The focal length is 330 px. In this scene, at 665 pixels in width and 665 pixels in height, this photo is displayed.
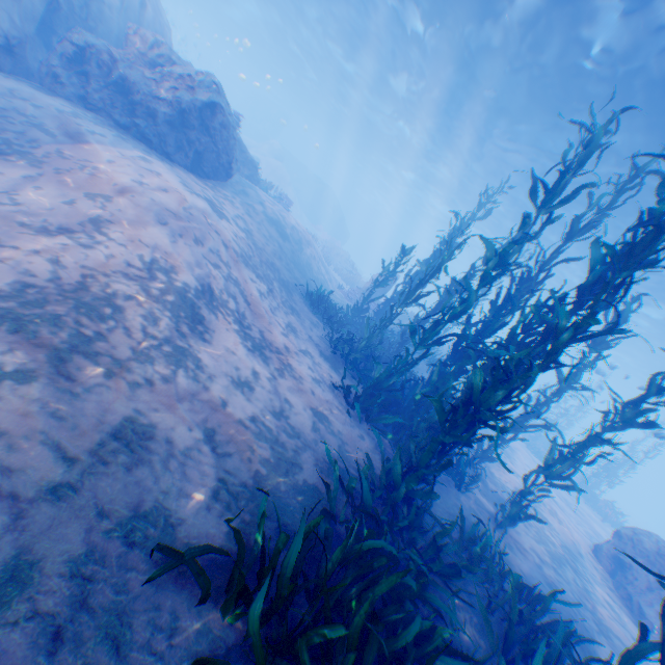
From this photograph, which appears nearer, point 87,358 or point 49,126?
point 87,358

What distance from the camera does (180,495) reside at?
2994mm

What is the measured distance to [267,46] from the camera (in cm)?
3662

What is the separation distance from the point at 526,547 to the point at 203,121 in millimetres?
14581

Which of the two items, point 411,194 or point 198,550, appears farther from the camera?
point 411,194

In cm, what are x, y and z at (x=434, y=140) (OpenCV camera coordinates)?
(804, -1506, 2612)

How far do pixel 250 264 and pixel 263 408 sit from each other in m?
4.70

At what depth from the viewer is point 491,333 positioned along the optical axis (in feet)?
23.7

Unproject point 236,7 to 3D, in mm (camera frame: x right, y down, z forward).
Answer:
(-9702, -32776, 33562)

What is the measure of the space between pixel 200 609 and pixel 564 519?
47.3 ft

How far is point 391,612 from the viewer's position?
2908mm

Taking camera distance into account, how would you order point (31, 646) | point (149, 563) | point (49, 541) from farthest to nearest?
point (149, 563), point (49, 541), point (31, 646)

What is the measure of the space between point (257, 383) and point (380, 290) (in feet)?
52.7

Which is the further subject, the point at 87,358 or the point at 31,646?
the point at 87,358

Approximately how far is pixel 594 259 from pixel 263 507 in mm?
6069

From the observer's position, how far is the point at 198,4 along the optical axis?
4272 cm

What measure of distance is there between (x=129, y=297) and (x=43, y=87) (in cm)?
939

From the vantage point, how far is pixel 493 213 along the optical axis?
2991cm

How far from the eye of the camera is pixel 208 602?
8.10 feet

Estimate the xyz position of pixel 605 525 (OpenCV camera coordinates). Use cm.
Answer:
(1555, 1099, 1895)

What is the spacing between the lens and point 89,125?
8.02 metres

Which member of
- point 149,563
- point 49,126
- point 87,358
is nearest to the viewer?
point 149,563

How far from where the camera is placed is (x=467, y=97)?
1858 centimetres
